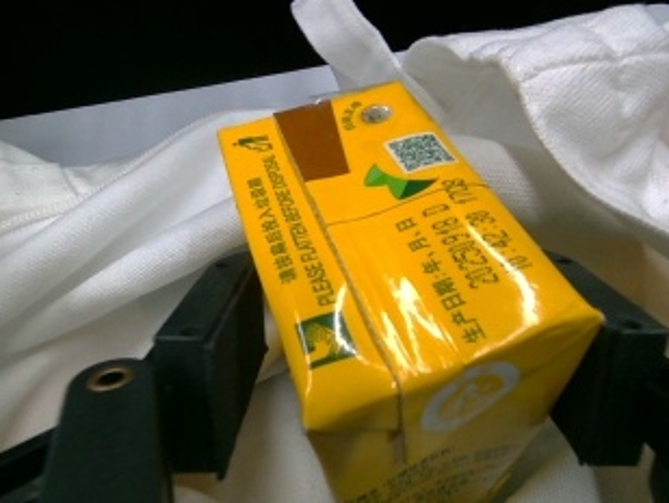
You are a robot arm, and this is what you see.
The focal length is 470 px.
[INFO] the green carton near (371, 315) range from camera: not in the image
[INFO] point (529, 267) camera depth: 59 millimetres
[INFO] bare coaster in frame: false
